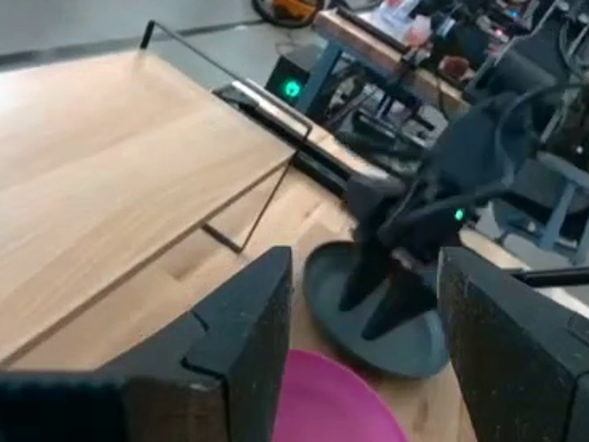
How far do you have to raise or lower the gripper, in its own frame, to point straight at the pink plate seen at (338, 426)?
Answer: down 31.9 centimetres
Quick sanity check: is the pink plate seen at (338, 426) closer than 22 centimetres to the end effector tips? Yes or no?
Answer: no
